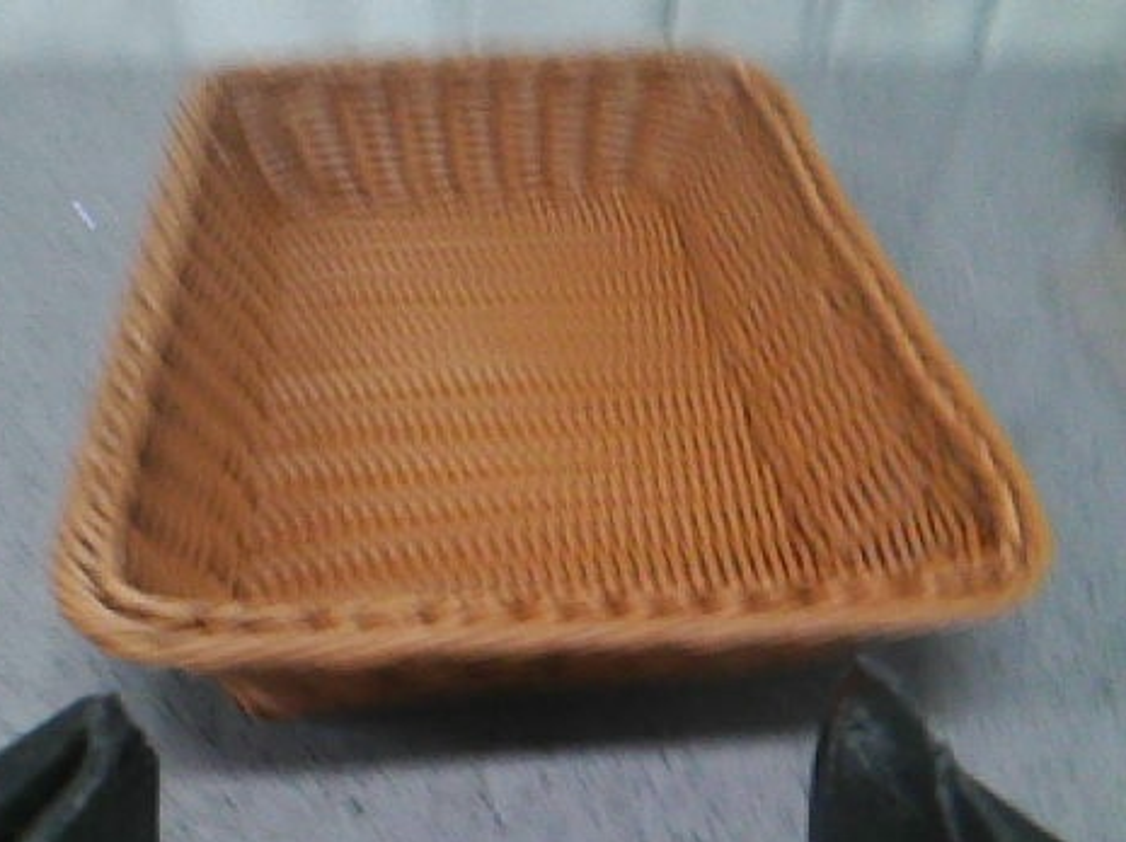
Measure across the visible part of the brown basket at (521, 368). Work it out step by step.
Physical size: about 24.1 cm
Opposite edges: (95, 410), (921, 319)
Size in the image = sqrt((921 - 95)^2 + (410 - 319)^2) = 831 px
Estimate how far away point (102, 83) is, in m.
0.628
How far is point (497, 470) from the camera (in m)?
0.388
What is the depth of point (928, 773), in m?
0.092
